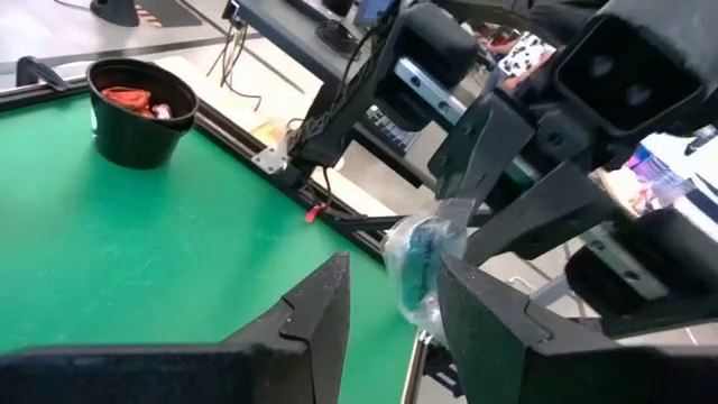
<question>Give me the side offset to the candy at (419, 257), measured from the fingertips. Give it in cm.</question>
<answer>1.0 centimetres right.</answer>
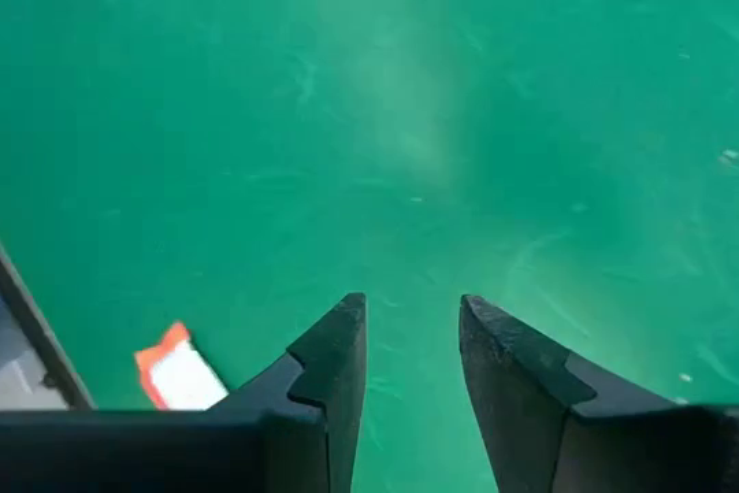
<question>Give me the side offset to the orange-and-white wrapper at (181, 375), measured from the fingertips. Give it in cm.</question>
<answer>12.3 centimetres left.</answer>
